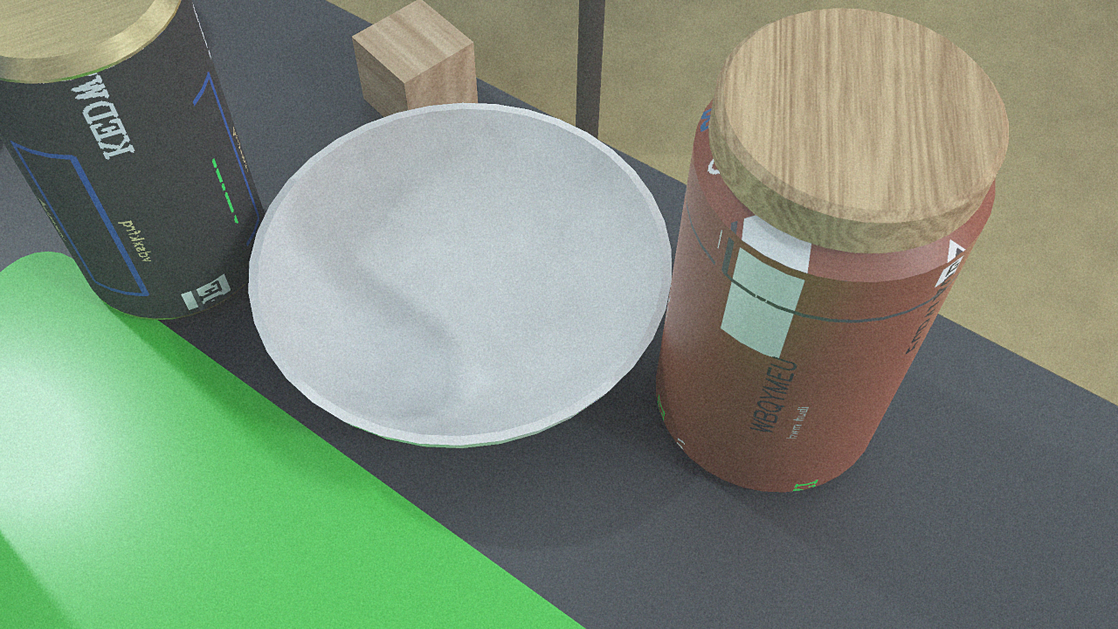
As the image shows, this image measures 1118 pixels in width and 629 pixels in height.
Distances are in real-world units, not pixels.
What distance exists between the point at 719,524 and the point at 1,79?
0.794 ft

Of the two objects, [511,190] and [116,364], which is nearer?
[116,364]

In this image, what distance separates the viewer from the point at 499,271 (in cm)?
39.6

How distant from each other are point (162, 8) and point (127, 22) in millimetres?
11

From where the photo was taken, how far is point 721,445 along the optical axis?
334 millimetres

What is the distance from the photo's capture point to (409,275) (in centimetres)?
39.5

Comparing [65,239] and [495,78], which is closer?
[65,239]

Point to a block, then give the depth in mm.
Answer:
(415,61), 414 mm

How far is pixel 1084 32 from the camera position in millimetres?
1489

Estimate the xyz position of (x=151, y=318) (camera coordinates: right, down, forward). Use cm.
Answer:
(-14.1, 0.1, 38.3)

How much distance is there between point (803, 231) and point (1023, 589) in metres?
0.162

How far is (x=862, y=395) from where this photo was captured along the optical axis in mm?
301

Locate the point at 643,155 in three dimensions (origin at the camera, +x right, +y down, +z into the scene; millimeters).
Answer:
(104, -196, 1361)

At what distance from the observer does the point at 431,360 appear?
14.79 inches

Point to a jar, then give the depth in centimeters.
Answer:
(820, 238), 24.7 centimeters

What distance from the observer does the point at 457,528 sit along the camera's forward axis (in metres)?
0.346

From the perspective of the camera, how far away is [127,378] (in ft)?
1.229

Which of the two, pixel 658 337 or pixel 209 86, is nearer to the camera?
pixel 209 86

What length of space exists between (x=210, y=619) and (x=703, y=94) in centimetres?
118.8
